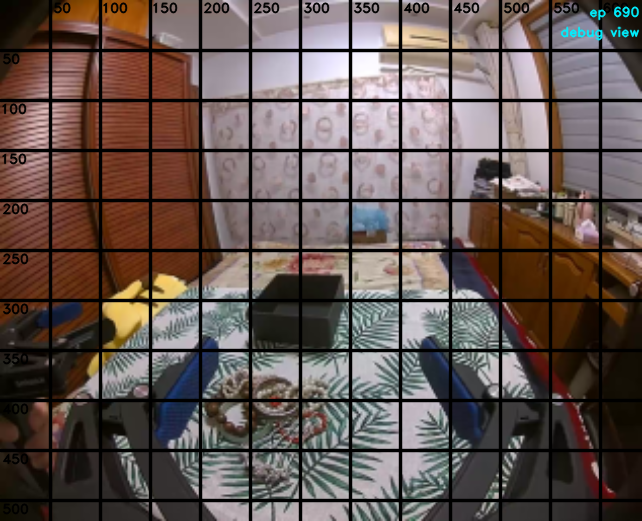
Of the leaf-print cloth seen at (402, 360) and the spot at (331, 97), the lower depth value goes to the leaf-print cloth seen at (402, 360).
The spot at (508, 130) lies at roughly 1346 mm from the camera.
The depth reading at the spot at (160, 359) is 339 mm.
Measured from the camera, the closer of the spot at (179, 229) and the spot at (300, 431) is the spot at (300, 431).
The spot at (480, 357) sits 278 mm from the camera.
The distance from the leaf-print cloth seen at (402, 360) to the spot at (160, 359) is 384 mm.
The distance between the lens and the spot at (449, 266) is 1159 mm.
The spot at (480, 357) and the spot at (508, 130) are 2151 mm apart.
